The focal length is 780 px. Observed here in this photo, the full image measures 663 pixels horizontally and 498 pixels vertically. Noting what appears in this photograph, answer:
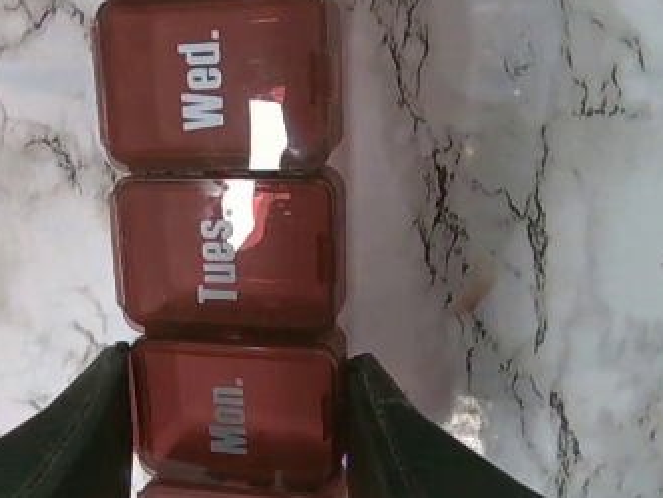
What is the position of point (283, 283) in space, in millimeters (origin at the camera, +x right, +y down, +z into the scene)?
(-8, 6, 131)

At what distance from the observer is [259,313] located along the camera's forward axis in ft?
0.44

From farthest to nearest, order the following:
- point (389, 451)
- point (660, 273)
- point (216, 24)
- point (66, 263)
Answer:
point (66, 263)
point (660, 273)
point (216, 24)
point (389, 451)

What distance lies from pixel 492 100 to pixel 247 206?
0.214 feet

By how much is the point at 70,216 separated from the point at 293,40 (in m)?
0.11

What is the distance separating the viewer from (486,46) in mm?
165

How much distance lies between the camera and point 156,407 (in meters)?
0.14

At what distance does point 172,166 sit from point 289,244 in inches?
0.96

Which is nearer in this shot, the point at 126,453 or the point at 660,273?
the point at 126,453

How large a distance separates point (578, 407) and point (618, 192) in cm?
4.7

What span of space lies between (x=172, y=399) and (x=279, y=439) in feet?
0.07

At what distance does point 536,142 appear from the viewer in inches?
6.51

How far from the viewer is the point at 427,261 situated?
0.583 ft

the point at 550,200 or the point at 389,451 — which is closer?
the point at 389,451

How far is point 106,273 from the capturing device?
0.686 ft

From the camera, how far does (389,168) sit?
17.7 centimetres

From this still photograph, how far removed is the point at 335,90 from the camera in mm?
128

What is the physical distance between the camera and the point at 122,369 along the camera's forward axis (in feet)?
0.42

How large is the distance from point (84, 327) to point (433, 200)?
0.346 ft

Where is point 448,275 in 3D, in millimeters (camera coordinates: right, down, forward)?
(26, 6, 177)

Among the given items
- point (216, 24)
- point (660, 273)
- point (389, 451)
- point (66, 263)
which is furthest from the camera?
point (66, 263)

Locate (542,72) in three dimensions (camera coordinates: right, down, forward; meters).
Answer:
(0.043, -0.036, 0.163)

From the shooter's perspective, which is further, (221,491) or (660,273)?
(660,273)
